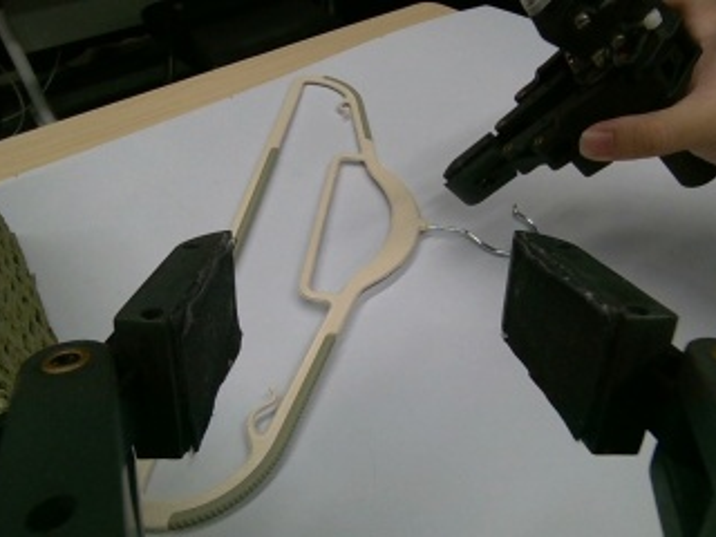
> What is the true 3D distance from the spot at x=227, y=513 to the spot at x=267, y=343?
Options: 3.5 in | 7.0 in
3.5 in
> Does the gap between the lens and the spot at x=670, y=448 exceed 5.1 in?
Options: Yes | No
No
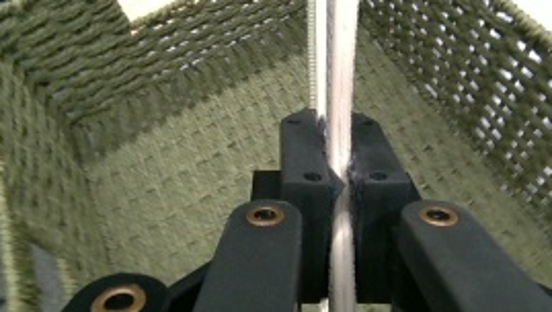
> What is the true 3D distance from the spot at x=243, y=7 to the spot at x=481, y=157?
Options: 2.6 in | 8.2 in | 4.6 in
8.2 in
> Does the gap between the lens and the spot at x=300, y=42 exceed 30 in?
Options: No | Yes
No
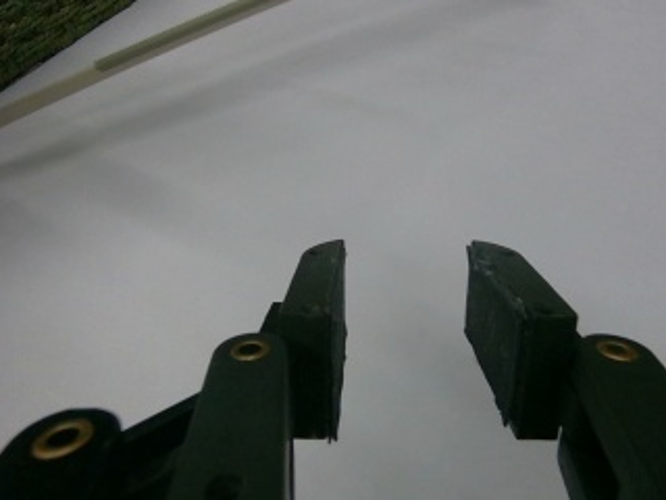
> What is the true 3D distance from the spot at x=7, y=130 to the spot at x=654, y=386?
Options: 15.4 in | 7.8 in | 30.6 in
15.4 in
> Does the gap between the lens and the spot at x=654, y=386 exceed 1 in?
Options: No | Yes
Yes
